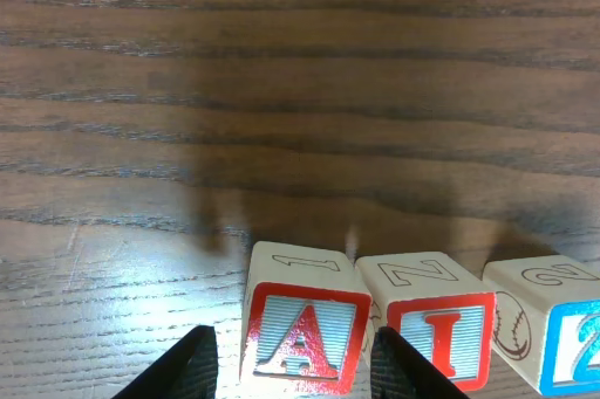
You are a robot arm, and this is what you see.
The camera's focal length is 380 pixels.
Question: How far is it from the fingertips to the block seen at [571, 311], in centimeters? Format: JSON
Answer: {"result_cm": 7.6}

